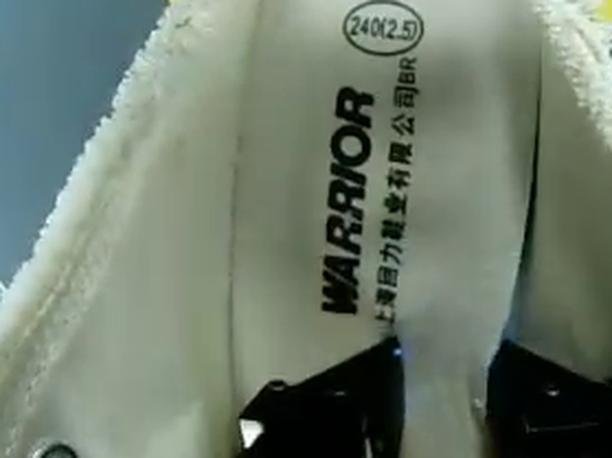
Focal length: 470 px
[request] Distance of point x=69, y=128 from the lens? Tell me briefly.
[reply] I'd estimate 16.3 cm.
[request] Where along the depth axis is point x=128, y=123, counting from the camera? Tell me briefly.
[reply] Somewhere near 7.1 cm.
[request] In the actual world, point x=128, y=123 is how far from point x=314, y=231? Tell me briefly.
[reply] 4.9 cm or so.
[request] Say the depth of point x=442, y=299. Tell me briefly.
[reply] Depth: 9.8 cm.
